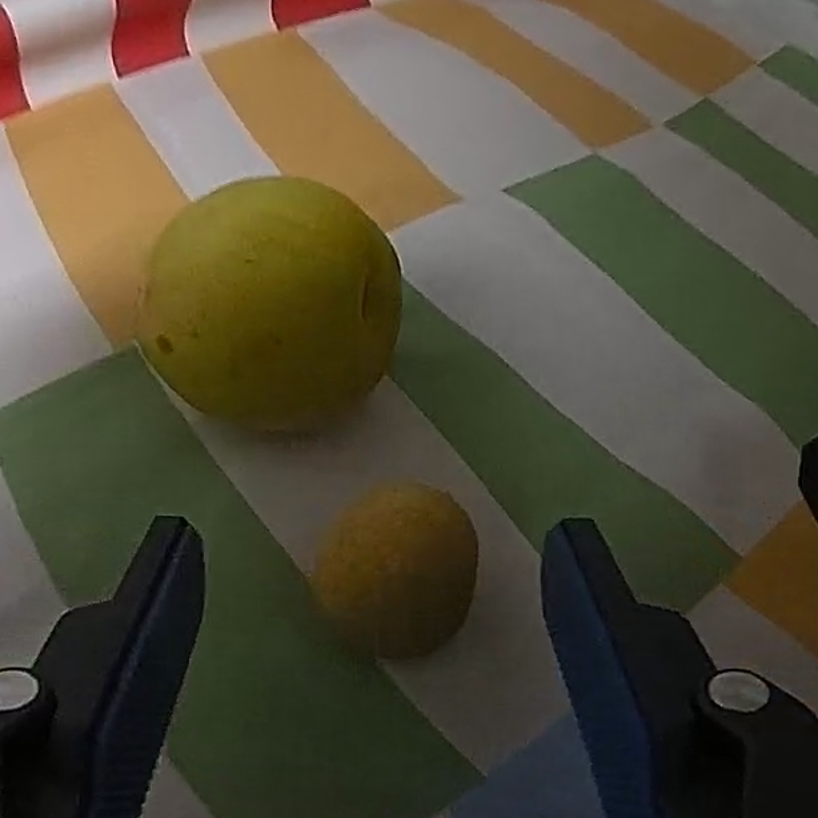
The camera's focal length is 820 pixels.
(1) Which is nearer to us in this shot, the large yellow-green round fruit near x=272, y=305 or the checked cloth near x=716, y=276?
Solution: The large yellow-green round fruit.
(2) Measure the width of the small yellow-orange fruit near x=396, y=569 from the image. Measure in millimeters.
Solution: Around 26 mm.
(3) Guess how far the small yellow-orange fruit near x=396, y=569 is from the lens. Measure in millimeters.
Solution: Around 124 mm.
